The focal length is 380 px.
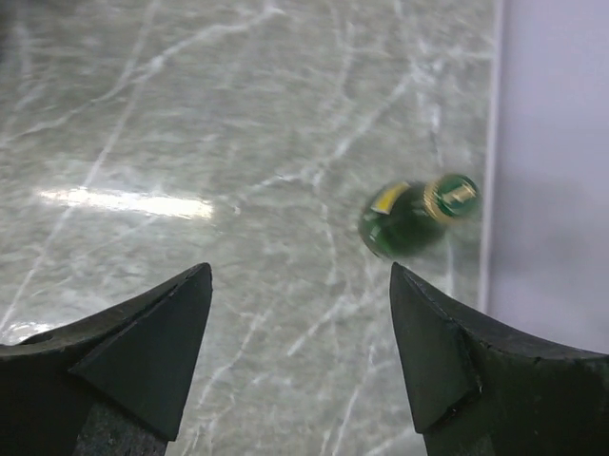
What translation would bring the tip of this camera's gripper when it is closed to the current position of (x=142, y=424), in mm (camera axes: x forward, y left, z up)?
(-59, 36, -30)

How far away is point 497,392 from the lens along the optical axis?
0.061 meters

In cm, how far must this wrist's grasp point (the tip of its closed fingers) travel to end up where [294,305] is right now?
24.4

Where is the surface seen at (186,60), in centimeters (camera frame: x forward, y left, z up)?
(40.7, 13.6, 18.2)

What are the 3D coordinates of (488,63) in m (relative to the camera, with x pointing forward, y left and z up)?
(0.415, -0.198, 0.183)

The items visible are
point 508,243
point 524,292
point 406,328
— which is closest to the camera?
point 406,328

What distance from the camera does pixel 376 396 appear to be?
14.90 inches

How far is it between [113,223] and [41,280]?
93 mm

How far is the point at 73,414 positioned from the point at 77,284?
1.227 ft

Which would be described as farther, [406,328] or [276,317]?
[276,317]

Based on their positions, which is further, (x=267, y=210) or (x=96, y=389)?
(x=267, y=210)

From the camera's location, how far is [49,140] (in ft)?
1.297

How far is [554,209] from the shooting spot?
33.0cm

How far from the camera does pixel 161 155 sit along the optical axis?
396mm

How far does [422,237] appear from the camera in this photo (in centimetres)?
26.8

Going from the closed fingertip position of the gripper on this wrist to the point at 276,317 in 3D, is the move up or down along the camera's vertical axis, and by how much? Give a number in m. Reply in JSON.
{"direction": "down", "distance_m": 0.076}

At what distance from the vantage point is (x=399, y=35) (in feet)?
1.363

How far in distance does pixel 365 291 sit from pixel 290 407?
0.139 meters

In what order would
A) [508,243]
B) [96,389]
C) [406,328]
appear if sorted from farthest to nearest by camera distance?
[508,243] > [406,328] > [96,389]

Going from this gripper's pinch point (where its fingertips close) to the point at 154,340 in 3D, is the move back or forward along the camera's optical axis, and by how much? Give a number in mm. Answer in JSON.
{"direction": "back", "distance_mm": 52}

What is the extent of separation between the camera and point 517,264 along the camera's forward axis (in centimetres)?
36.9

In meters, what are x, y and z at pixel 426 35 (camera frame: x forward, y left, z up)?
(0.416, -0.129, 0.214)

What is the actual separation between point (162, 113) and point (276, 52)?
5.54 inches

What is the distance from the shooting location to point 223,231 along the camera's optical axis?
1.281ft

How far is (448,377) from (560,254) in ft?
0.976

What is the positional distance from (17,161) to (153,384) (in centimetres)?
41.6

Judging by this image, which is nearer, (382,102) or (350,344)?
(350,344)
